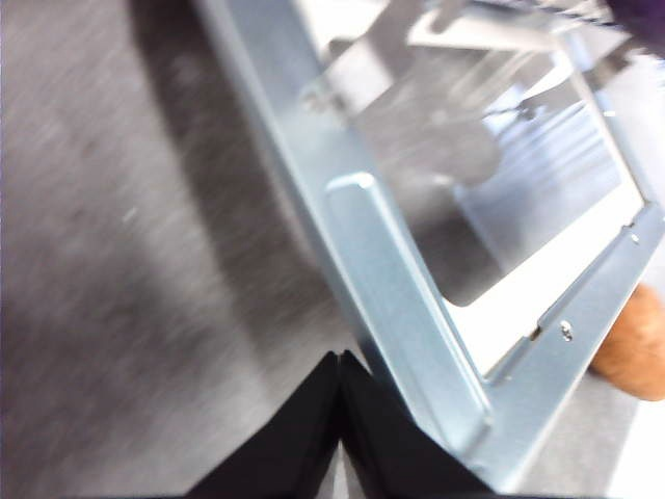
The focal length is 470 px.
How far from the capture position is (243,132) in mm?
175

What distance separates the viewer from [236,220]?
0.536ft

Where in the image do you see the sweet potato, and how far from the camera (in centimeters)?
(639, 349), 28.4 centimeters

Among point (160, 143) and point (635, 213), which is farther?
point (635, 213)

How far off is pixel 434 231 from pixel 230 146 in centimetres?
10.3

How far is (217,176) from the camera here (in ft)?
0.53

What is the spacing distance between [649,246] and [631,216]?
0.03 metres

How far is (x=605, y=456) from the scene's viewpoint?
32.5cm

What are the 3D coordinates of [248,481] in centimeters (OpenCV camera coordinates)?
(-1.4, 3.4, 7.0)

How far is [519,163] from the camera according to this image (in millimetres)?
286

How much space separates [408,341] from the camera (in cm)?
11.2

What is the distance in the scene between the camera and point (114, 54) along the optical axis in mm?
147

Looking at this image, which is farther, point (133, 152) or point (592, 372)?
point (592, 372)

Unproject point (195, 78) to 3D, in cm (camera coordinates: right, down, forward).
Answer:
(-5.1, -6.0, 16.6)

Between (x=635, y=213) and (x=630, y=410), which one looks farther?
(x=630, y=410)

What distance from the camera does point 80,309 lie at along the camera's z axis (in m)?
0.12

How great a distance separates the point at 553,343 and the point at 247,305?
0.11 m

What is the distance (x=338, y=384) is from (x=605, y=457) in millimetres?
307
